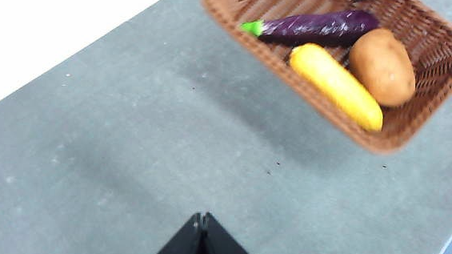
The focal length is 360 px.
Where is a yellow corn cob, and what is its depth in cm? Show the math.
Location: (336, 87)
Edges: (295, 48), (382, 122)
Span in pixels = sqrt((382 - 295)**2 + (122 - 48)**2) = 114 px
Physical span ~ 13.3 cm
Depth = focal length * physical span / span in pixels = 360 * 13.3 / 114 = 42.0 cm
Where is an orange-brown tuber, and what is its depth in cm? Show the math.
Location: (382, 66)
Edges: (360, 38), (411, 98)
Span in pixels = sqrt((411 - 360)**2 + (98 - 38)**2) = 79 px
Physical span ~ 9.4 cm
Depth = focal length * physical span / span in pixels = 360 * 9.4 / 79 = 42.8 cm
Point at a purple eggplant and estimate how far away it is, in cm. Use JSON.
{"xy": [316, 28], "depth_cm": 46.6}
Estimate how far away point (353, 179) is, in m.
0.577
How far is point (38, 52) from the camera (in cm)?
76.7
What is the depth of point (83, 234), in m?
0.573
